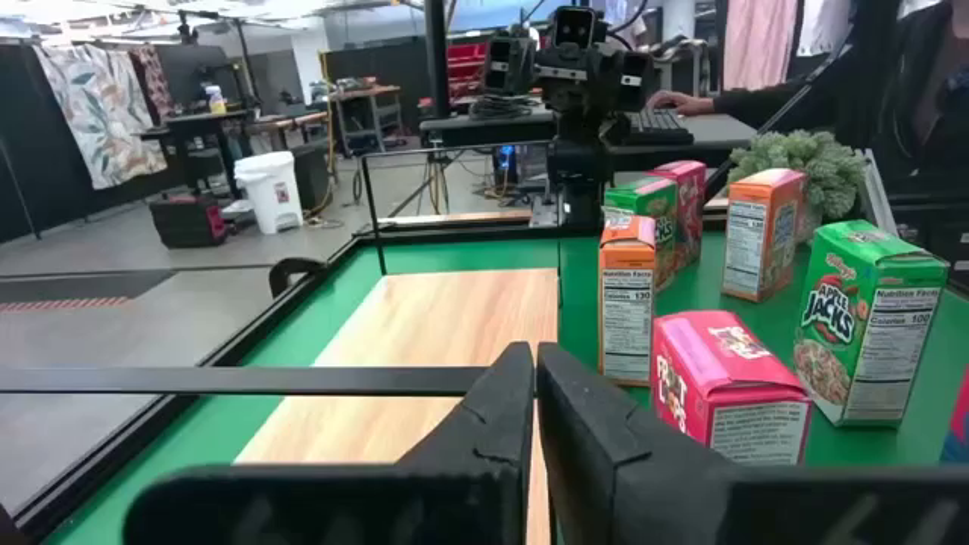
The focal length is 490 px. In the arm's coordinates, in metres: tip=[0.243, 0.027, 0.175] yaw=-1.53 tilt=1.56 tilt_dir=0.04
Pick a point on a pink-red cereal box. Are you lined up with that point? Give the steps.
Pink-red cereal box: pixel (732, 398)
Going straight down, the gripper lands: below the image
Offset right in the image: about 0.080 m
Offset up in the image: about 0.069 m
Image right, in the arm's axes = (cos(yaw), sin(yaw)) = (cos(-1.53), sin(-1.53)) = (0.041, -0.999)
Image up, in the arm's axes = (-sin(yaw), cos(yaw)) = (0.999, 0.041)
Move = offset right * image right + offset up * image up = 0.080 * (0.041, -0.999) + 0.069 * (0.999, 0.041) = (0.072, -0.077) m
Target = tip + move = (0.243, 0.027) + (0.072, -0.077) = (0.315, -0.050) m
Length of the move = sqrt(0.072^2 + (-0.077)^2) = 0.105 m
Lined up (within 0.02 m)? 0.105 >= 0.02, so no
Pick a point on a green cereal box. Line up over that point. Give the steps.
Green cereal box: pixel (875, 277)
Going straight down, the gripper lands: below the image
Offset right in the image: about 0.209 m
Offset up in the image: about 0.169 m
Image right, in the arm's axes = (cos(yaw), sin(yaw)) = (cos(-1.53), sin(-1.53)) = (0.041, -0.999)
Image up, in the arm's axes = (-sin(yaw), cos(yaw)) = (0.999, 0.041)
Move = offset right * image right + offset up * image up = 0.209 * (0.041, -0.999) + 0.169 * (0.999, 0.041) = (0.177, -0.202) m
Target = tip + move = (0.243, 0.027) + (0.177, -0.202) = (0.420, -0.175) m
Length of the move = sqrt(0.177^2 + (-0.202)^2) = 0.269 m
Lined up already (within 0.02 m)? 0.269 >= 0.02, so no
